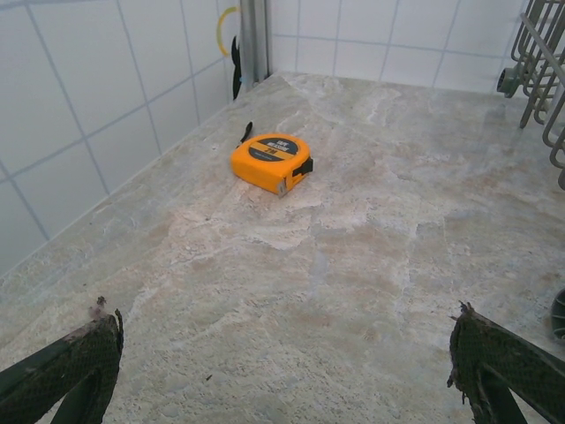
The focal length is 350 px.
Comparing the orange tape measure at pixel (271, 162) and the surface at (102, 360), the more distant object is the orange tape measure at pixel (271, 162).
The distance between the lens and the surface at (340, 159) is thirty-one centimetres.
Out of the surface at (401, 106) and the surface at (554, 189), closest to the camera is the surface at (554, 189).
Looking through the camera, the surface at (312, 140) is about thirty-four centimetres away.
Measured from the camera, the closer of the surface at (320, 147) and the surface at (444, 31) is the surface at (320, 147).
